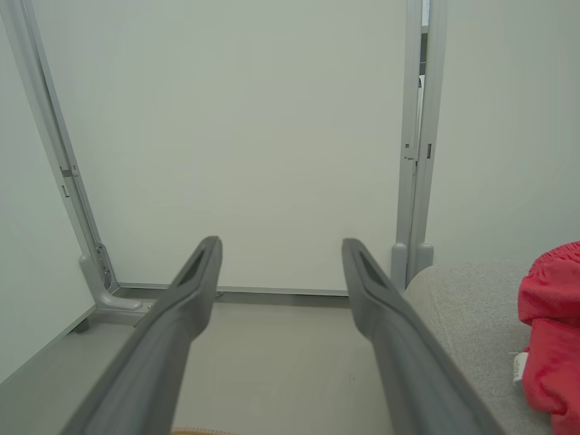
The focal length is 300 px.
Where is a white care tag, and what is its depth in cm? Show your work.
Position in the image: (519, 363)
Opposite edges: (514, 383), (522, 352)
Size in the image = sqrt((522 - 514)^2 + (383 - 352)^2) = 32 px
Actual size: about 2.8 cm
Distance = focal length * actual size / size in the image = 300 * 2.8 / 32 = 26.2 cm
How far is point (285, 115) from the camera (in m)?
0.759
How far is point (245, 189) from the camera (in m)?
0.853
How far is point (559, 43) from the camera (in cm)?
58.7
